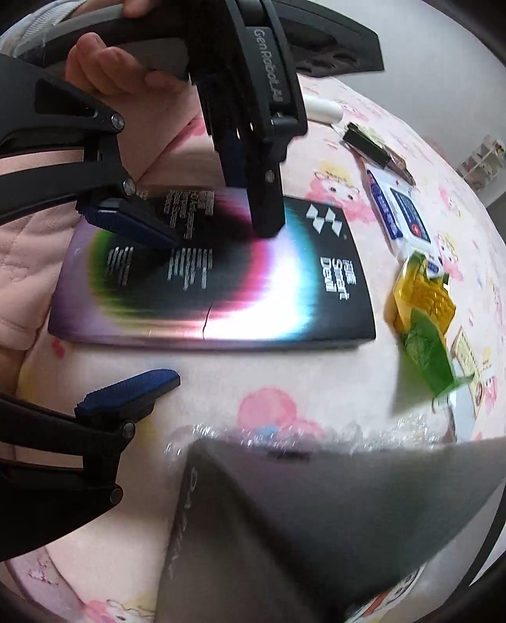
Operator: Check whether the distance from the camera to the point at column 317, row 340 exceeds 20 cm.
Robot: no
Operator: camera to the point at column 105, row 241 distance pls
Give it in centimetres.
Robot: 11.5
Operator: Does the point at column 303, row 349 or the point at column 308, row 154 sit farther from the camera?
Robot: point at column 308, row 154
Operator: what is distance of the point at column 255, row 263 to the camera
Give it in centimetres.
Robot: 12.4
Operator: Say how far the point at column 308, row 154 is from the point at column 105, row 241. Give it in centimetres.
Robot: 21.7
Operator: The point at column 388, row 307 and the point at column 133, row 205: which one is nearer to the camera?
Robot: point at column 133, row 205
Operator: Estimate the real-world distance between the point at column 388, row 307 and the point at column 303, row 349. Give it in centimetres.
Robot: 9.0
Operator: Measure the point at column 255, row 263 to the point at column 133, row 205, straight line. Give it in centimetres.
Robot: 6.9
